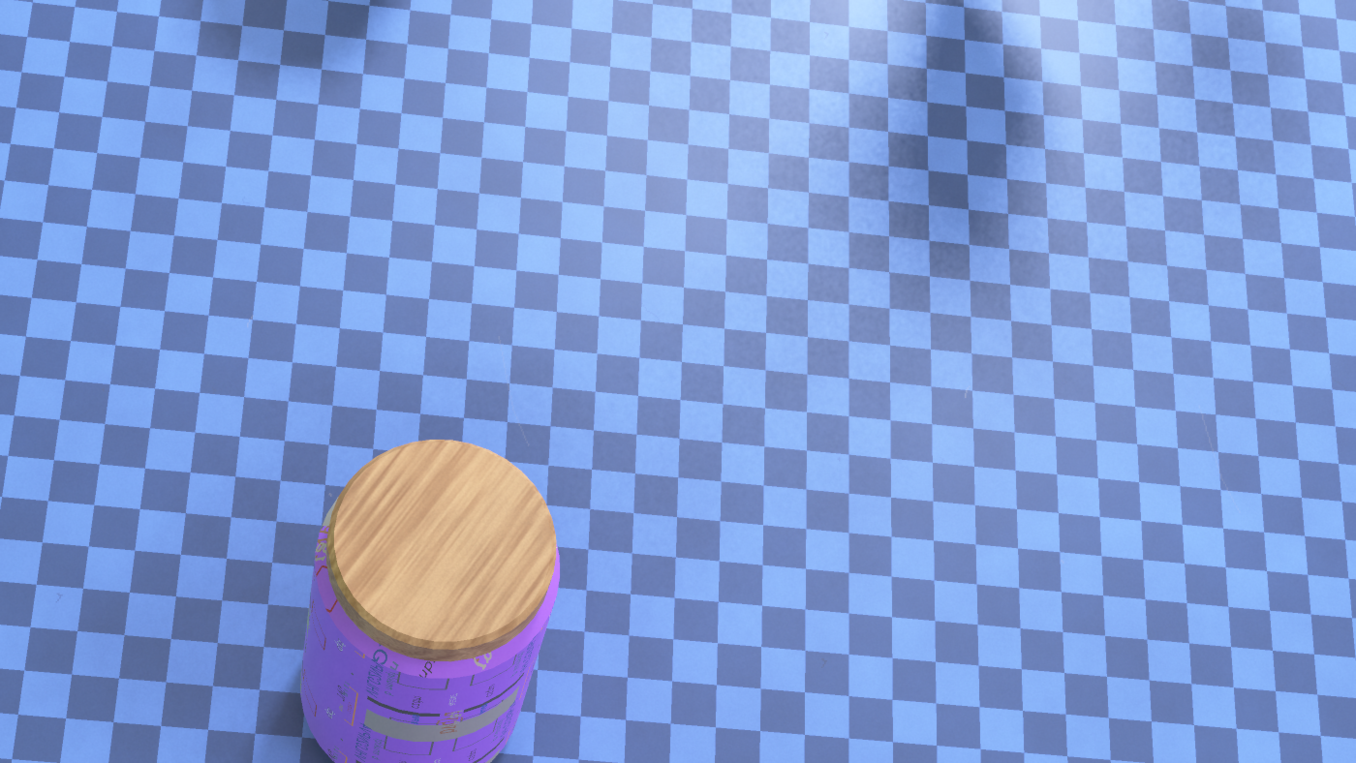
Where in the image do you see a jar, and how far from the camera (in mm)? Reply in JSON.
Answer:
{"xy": [427, 607], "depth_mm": 960}

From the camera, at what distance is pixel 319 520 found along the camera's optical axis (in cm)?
112.5

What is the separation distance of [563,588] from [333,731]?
121mm

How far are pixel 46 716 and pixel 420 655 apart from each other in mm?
188

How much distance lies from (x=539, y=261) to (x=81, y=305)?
0.613 feet

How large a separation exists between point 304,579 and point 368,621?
0.162 m

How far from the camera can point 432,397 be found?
3.795 feet

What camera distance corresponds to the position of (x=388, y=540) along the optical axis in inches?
38.14

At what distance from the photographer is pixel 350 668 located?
0.990 metres

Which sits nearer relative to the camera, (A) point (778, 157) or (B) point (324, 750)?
(B) point (324, 750)

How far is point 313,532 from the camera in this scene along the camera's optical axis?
112.2 cm

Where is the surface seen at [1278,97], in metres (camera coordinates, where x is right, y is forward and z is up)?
(0.269, 1.291, 0.127)

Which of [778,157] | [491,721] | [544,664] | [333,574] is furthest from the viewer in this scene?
[778,157]

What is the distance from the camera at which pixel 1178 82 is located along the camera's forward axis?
4.220 feet

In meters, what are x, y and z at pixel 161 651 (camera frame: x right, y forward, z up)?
(-0.196, 1.090, -0.102)

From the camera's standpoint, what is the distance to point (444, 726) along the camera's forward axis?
3.327ft

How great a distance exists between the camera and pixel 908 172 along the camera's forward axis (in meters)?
1.242

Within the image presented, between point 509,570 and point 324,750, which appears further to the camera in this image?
point 324,750
